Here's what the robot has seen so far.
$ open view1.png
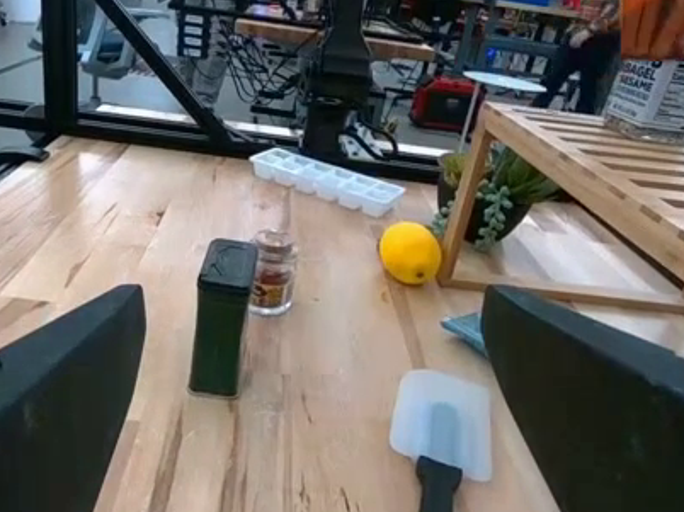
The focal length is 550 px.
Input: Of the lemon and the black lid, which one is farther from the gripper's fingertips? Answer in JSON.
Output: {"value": "lemon"}
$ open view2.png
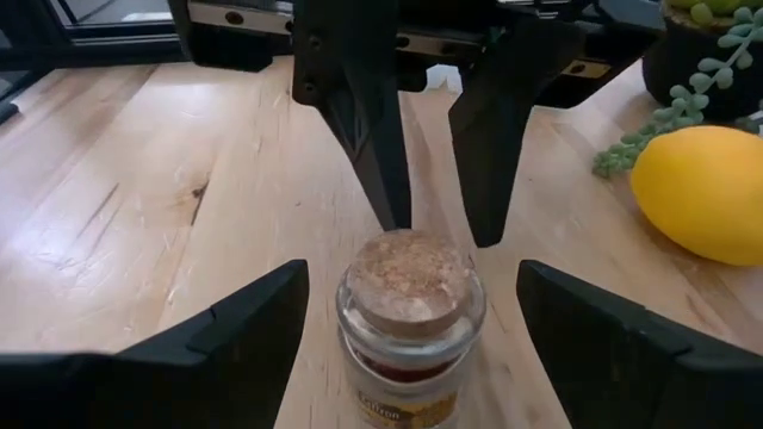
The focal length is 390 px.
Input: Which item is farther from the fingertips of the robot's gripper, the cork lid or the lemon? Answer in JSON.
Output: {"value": "lemon"}
